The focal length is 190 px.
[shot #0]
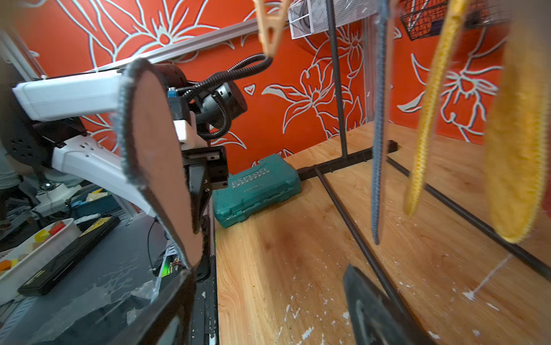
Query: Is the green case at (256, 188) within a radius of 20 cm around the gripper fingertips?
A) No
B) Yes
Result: A) No
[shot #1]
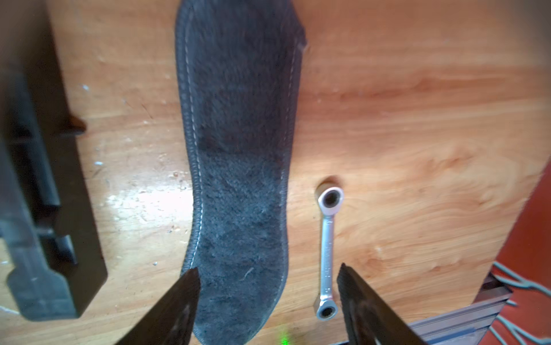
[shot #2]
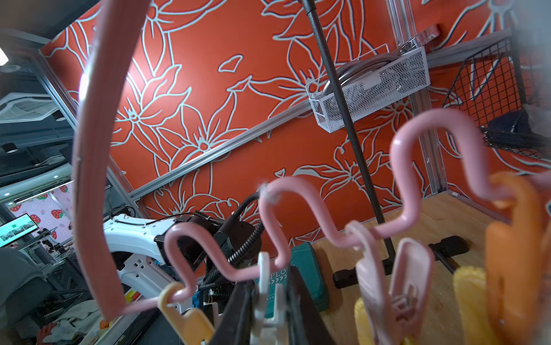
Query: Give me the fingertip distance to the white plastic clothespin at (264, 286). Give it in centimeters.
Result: 0.8 cm
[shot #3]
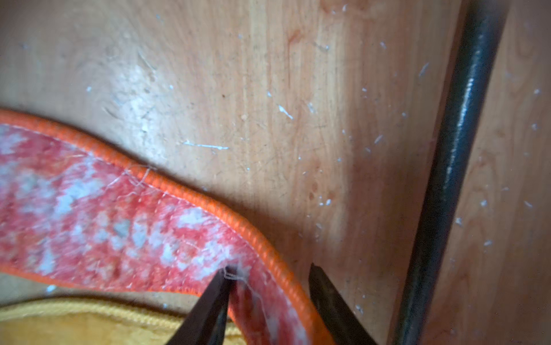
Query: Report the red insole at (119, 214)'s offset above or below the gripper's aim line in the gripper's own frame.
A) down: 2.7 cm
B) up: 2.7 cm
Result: B) up: 2.7 cm
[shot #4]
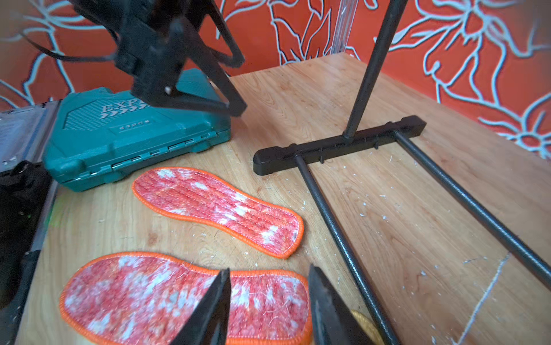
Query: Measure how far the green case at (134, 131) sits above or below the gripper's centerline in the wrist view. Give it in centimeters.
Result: Up: 0.9 cm
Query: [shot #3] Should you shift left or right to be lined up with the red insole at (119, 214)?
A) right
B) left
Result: B) left
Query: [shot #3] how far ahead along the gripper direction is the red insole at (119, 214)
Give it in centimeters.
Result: 1.2 cm
